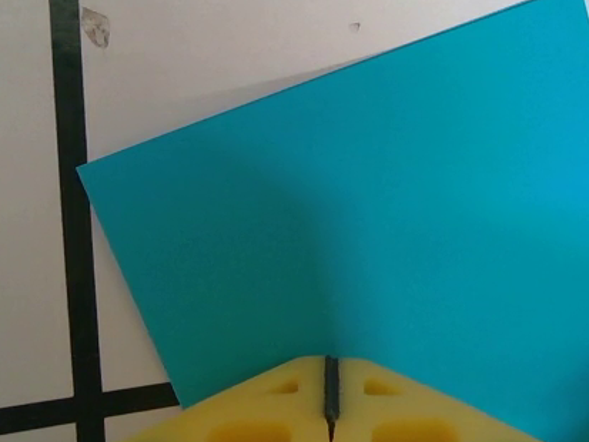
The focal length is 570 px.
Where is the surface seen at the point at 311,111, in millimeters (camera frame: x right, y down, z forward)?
(3, -18, 91)

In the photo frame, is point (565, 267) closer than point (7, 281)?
No

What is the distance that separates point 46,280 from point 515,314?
8.1 centimetres

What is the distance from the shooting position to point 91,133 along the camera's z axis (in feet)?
0.27

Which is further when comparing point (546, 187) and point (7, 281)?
point (546, 187)

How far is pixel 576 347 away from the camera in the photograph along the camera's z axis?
111 millimetres

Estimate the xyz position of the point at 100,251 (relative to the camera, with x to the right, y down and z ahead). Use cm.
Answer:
(-2.9, 0.4, 8.5)

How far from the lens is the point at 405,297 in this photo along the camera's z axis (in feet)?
0.33

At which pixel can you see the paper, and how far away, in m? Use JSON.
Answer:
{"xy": [398, 237], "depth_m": 0.098}

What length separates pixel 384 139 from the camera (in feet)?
0.31

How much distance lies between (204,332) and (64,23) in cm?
5.1

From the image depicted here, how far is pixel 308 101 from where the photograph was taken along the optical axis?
91mm

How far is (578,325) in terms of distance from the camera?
0.362ft

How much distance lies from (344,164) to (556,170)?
44 mm

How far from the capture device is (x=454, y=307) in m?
0.10

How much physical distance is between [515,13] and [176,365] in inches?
3.34

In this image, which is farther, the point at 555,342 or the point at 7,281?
the point at 555,342

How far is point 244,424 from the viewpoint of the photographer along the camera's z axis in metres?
0.07
